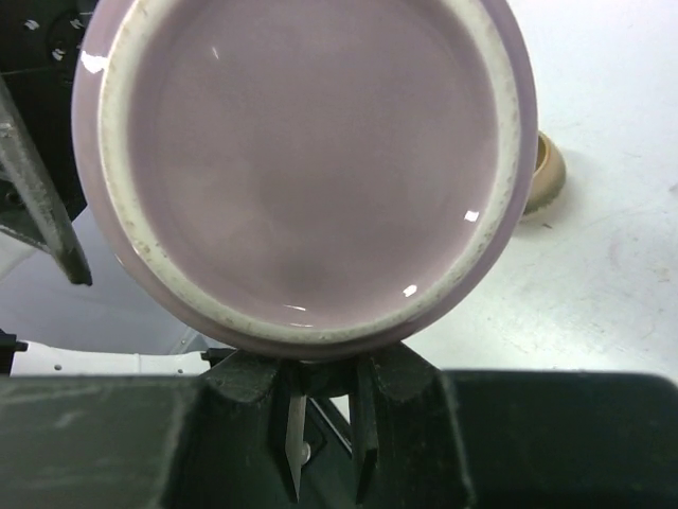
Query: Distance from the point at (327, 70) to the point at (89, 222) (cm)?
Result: about 65.4 cm
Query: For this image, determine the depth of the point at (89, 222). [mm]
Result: about 623 mm
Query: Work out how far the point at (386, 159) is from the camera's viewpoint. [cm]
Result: about 8.9 cm
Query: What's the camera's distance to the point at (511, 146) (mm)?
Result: about 88 mm
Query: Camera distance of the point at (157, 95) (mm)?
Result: about 81 mm
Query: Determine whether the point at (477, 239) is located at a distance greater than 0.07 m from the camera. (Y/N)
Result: Y
